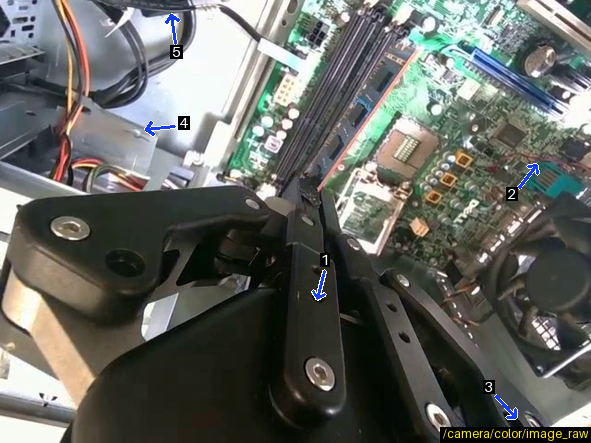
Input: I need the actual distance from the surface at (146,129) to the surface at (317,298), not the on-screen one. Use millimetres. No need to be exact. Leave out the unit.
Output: 189
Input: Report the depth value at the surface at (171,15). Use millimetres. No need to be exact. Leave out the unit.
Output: 246
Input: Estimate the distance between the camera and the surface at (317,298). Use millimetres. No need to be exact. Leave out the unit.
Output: 86
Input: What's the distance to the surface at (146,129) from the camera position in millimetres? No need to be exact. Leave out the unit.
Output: 228
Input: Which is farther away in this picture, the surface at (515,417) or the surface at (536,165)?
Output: surface at (536,165)
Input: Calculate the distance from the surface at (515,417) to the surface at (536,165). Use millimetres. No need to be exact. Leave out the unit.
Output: 277
